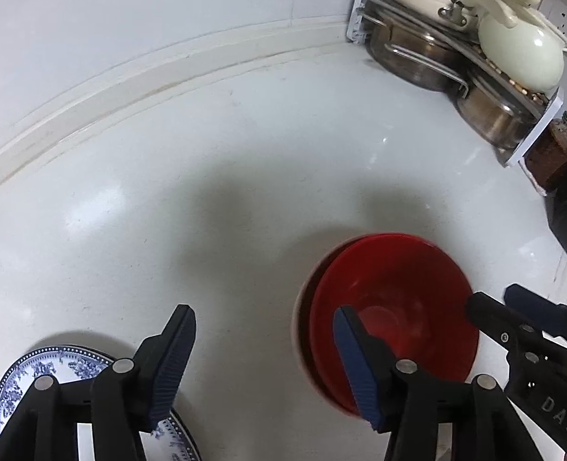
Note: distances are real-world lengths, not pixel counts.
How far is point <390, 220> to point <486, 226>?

roughly 15.1 centimetres

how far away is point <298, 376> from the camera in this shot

roughly 21.2 centimetres

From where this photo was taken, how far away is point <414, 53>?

roughly 37.7 centimetres

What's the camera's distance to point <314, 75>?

roughly 41.0 centimetres

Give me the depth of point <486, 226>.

roughly 30.8 centimetres

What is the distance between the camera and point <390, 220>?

roughly 29.3 centimetres

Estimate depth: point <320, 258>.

roughly 26.3 centimetres

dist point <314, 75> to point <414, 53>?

roughly 17.8 centimetres

